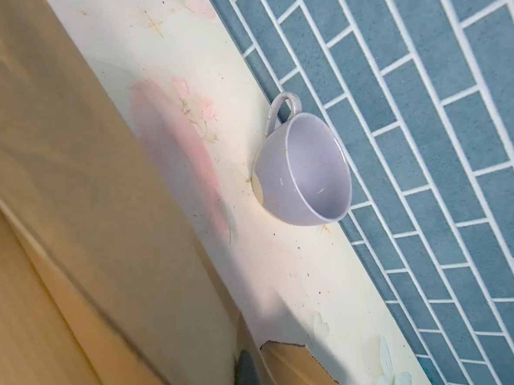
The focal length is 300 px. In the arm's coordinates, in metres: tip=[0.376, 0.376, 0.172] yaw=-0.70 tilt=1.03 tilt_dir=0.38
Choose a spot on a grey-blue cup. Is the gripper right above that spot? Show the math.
Grey-blue cup: at (282, 183)
Spot straight below the gripper: (88, 346)
Gap right in the image ~ 0.144 m
Gap up in the image ~ 0.135 m
Image right, in the arm's axes = (cos(yaw), sin(yaw)) = (cos(-0.70), sin(-0.70)) = (0.765, -0.644)
Image up, in the arm's axes = (-sin(yaw), cos(yaw)) = (0.644, 0.765)
Move = gap right * image right + gap up * image up = 0.144 * (0.765, -0.644) + 0.135 * (0.644, 0.765) = (0.197, 0.011) m
Target = tip + move = (0.376, 0.376) + (0.197, 0.011) = (0.573, 0.387) m
Distance to move = sqrt(0.197**2 + 0.011**2) = 0.197 m
Lined up (within 0.02 m)? 0.197 >= 0.02, so no
